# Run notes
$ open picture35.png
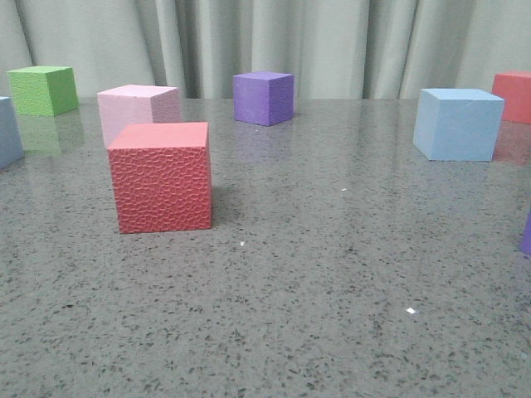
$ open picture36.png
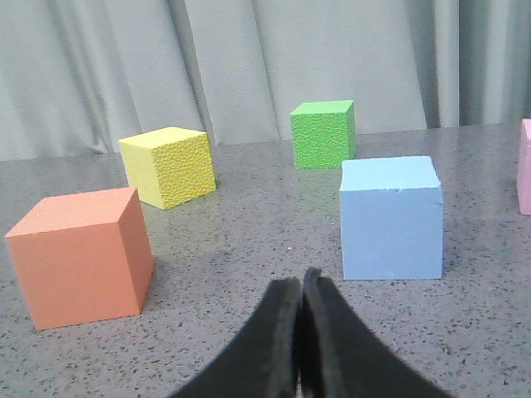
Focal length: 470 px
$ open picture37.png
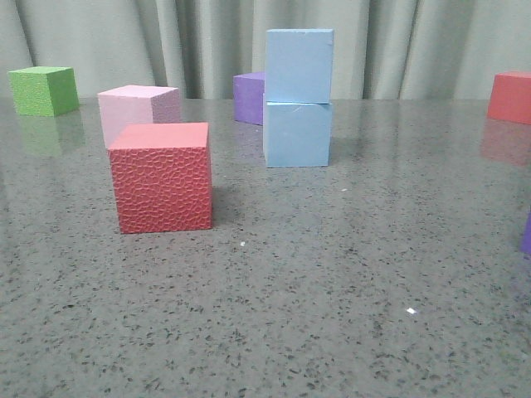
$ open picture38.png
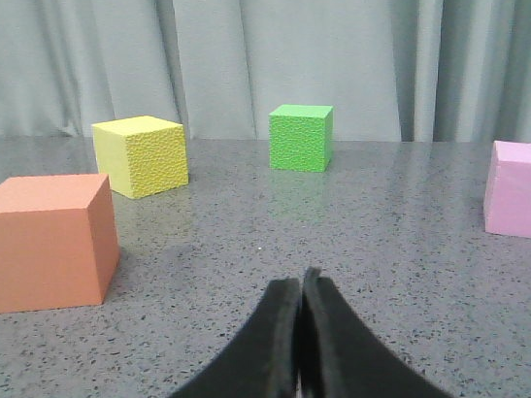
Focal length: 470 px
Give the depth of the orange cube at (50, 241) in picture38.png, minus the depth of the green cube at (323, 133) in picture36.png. -23.9cm.
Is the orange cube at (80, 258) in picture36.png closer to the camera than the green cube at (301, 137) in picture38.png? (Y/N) Y.
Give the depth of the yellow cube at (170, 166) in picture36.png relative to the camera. About 43.9cm.
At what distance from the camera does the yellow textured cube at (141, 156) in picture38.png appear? About 43.0cm.
